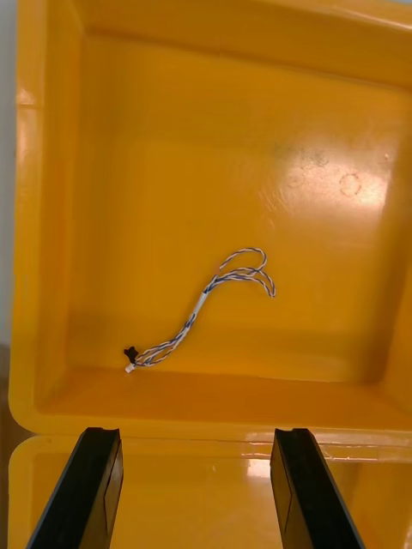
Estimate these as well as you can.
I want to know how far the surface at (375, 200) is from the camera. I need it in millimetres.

296 mm

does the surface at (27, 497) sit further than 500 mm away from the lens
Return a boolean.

False

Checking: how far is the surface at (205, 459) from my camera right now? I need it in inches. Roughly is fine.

13 in

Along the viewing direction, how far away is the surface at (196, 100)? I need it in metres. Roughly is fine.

0.26 m

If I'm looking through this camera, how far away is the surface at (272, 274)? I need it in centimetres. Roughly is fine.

30 cm

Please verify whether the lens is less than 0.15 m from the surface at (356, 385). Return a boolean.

False

